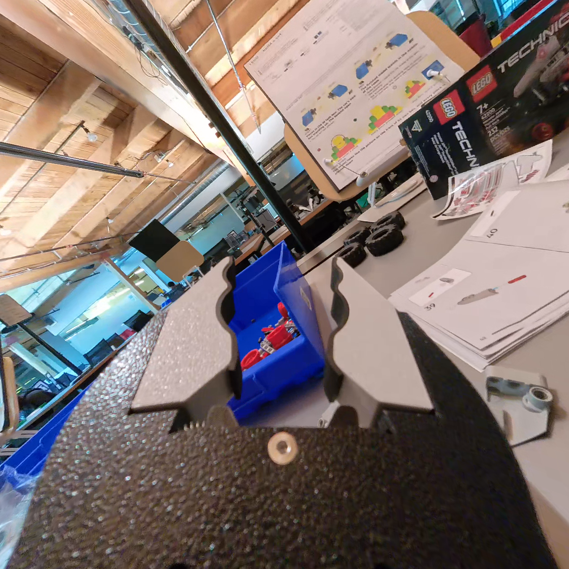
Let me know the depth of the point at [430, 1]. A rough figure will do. Maybe 4.92 metres.
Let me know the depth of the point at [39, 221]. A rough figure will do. Maybe 4.32 metres.
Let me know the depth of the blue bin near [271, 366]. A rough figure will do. Maybe 0.22 metres.
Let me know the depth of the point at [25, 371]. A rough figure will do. Maybe 4.44 metres.
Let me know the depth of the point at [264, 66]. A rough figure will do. Maybe 0.57 metres.
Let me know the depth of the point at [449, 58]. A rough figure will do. Maybe 0.43 metres.
